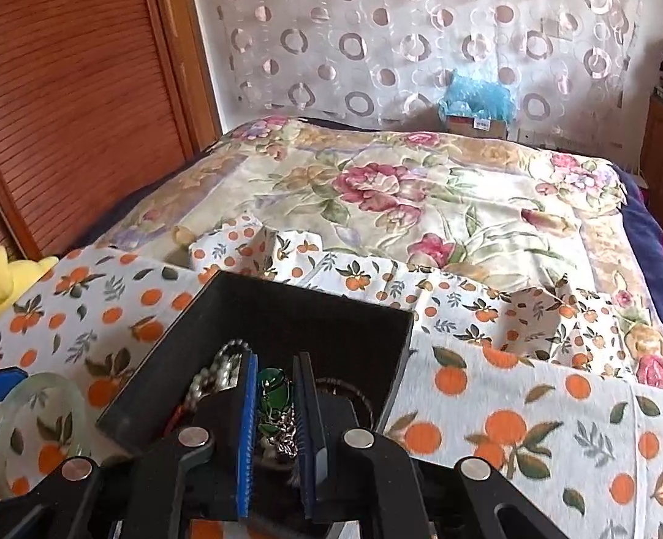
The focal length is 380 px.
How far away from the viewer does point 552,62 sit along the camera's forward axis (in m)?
1.392

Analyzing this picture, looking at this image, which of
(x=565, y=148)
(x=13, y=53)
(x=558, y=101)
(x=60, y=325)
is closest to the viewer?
(x=60, y=325)

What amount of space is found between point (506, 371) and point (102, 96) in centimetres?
112.2

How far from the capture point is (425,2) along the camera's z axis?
144.7cm

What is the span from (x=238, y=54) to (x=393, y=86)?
35.71 inches

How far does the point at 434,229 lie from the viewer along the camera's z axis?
83.8cm

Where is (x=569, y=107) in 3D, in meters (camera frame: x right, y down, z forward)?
(1.212, -0.781, 1.473)

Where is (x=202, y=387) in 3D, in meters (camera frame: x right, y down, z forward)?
(-0.079, 0.075, 0.219)

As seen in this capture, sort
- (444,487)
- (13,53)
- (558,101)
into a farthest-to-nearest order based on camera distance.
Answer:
(558,101), (13,53), (444,487)

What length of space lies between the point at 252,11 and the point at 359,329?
6.906ft

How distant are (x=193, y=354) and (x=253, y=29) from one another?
2.090 metres

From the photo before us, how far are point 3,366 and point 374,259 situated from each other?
24.40 inches

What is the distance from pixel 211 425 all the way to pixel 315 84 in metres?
2.097

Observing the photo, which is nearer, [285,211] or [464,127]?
[285,211]

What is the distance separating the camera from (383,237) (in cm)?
82.5

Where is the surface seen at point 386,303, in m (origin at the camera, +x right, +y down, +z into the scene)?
(0.098, 0.060, 0.662)

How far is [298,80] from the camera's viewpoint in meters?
1.909

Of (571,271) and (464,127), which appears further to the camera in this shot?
(464,127)

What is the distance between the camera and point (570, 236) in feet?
2.595

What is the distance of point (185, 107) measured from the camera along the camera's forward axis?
118.0 centimetres

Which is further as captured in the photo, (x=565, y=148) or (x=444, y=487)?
(x=565, y=148)

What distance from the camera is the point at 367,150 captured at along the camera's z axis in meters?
1.189

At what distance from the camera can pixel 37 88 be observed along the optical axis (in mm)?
635
